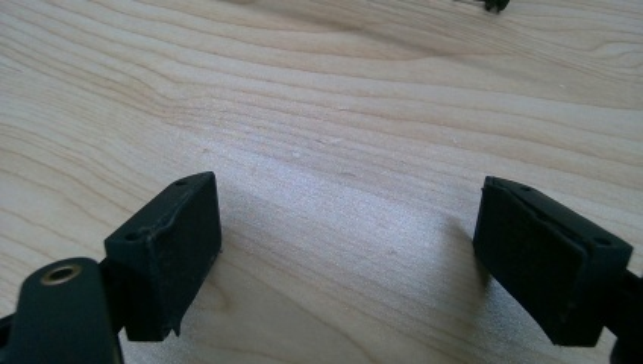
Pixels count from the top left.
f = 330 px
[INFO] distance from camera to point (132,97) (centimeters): 12.6
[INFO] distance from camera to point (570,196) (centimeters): 10.9
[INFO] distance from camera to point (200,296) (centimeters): 9.3
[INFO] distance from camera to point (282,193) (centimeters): 10.8
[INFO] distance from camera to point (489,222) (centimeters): 8.3
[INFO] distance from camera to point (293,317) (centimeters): 9.1
